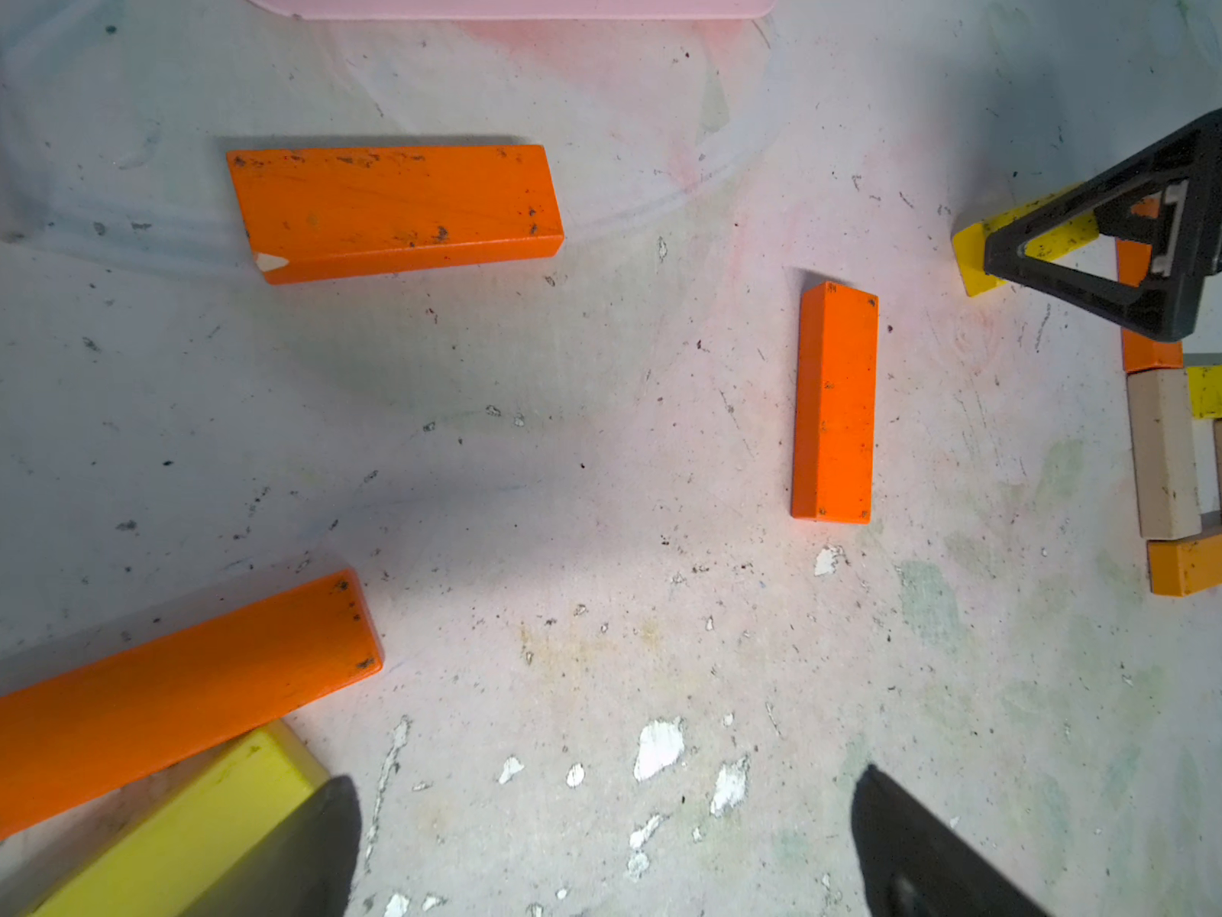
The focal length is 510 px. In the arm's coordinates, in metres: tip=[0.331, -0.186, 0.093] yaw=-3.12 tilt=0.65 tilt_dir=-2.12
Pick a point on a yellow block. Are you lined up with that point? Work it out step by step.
Yellow block: pixel (170, 857)
Going straight down, the gripper lands at: (513, 671)
Error right in the image: about -0.088 m
Error up in the image: about -0.032 m
Image right, in the arm's axes = (cos(yaw), sin(yaw)) = (cos(-3.12), sin(-3.12)) = (-1.000, -0.022)
Image up, in the arm's axes = (-sin(yaw), cos(yaw)) = (0.022, -1.000)
Move = error right * image right + error up * image up = -0.088 * (-1.000, -0.022) + (-0.032) * (0.022, -1.000) = (0.087, 0.034) m
Target = tip + move = (0.331, -0.186) + (0.087, 0.034) = (0.418, -0.152) m
Distance to move = sqrt(0.087^2 + 0.034^2) = 0.093 m
Lined up (within 0.02 m)? 0.093 >= 0.02, so no
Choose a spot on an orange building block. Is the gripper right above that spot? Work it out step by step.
Orange building block: pixel (73, 737)
Going straight down, the gripper lands at: (513, 671)
Error right in the image: about -0.107 m
Error up in the image: about -0.002 m
Image right, in the arm's axes = (cos(yaw), sin(yaw)) = (cos(-3.12), sin(-3.12)) = (-1.000, -0.022)
Image up, in the arm's axes = (-sin(yaw), cos(yaw)) = (0.022, -1.000)
Move = error right * image right + error up * image up = -0.107 * (-1.000, -0.022) + (-0.002) * (0.022, -1.000) = (0.107, 0.004) m
Target = tip + move = (0.331, -0.186) + (0.107, 0.004) = (0.438, -0.182) m
Distance to move = sqrt(0.107^2 + 0.004^2) = 0.107 m
Lined up (within 0.02 m)? 0.107 >= 0.02, so no
